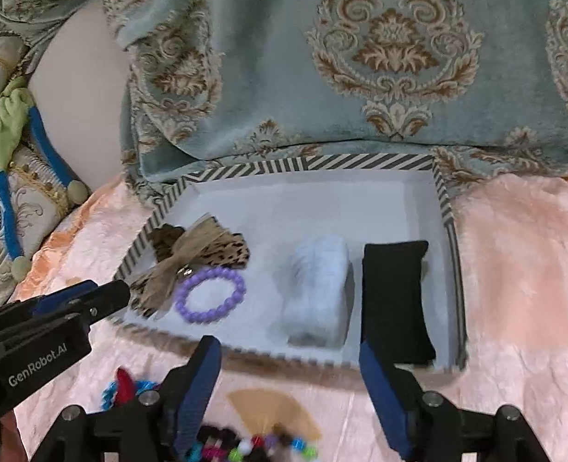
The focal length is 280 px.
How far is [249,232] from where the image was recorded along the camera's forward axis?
30.4 centimetres

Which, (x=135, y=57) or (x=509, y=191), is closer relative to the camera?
(x=509, y=191)

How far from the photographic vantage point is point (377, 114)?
0.302 meters

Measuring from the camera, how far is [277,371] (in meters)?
0.187

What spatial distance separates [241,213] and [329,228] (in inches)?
4.35

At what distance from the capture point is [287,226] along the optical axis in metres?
0.294

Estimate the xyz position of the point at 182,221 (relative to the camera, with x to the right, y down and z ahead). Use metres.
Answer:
(-0.131, -0.014, 0.352)

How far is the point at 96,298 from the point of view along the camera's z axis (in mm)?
134

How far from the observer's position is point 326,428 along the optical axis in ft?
0.488

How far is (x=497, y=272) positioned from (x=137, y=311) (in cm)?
35.0

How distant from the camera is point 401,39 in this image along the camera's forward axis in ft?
0.842

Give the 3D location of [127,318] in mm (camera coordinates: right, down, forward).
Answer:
(-169, 89, 259)

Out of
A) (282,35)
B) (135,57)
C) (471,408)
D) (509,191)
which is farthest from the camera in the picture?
(135,57)

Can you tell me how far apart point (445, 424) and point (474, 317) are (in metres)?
0.155

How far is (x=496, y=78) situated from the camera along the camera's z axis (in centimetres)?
22.4

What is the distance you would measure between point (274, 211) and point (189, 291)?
12.6 cm

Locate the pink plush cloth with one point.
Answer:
(532, 304)

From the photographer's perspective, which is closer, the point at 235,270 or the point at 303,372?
the point at 303,372
